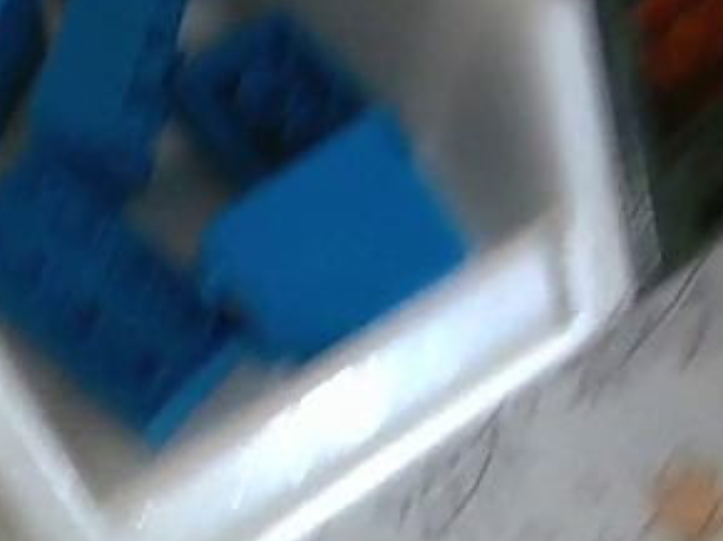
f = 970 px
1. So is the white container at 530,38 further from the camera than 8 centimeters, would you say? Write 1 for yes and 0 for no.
1
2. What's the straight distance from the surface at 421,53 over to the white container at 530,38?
Between the surface at 421,53 and the white container at 530,38, the distance is 3.1 centimeters.
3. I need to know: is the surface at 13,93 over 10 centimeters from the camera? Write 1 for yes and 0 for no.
1
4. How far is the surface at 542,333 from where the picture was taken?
The camera sees the surface at 542,333 at a depth of 19.0 centimeters.
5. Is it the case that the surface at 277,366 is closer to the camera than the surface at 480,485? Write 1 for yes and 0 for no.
1
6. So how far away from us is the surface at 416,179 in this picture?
The z-distance from the camera to the surface at 416,179 is 17.5 centimeters.
